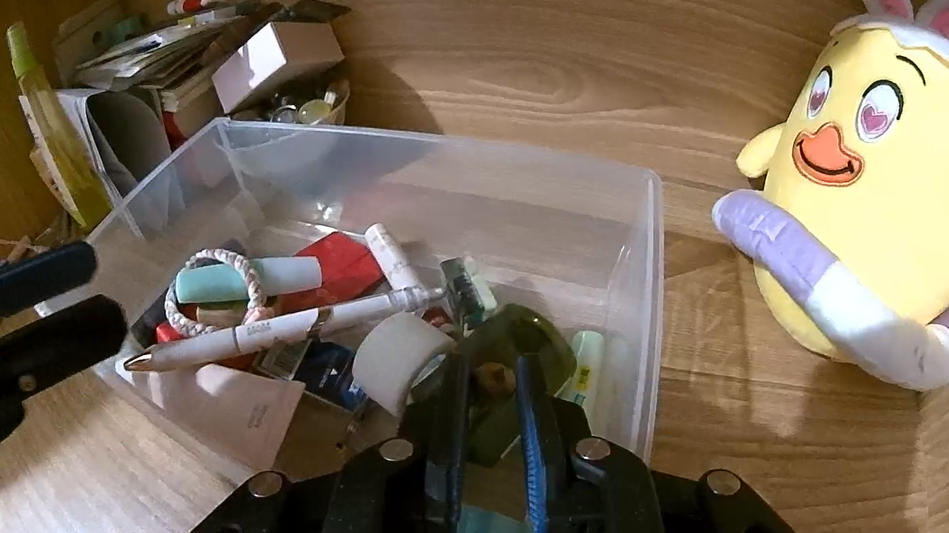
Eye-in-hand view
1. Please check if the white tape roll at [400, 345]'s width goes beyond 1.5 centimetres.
Yes
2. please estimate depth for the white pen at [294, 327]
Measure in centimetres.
About 15.4 centimetres
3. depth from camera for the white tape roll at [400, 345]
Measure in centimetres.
About 15.1 centimetres
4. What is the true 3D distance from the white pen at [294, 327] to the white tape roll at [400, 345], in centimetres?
About 4.5 centimetres
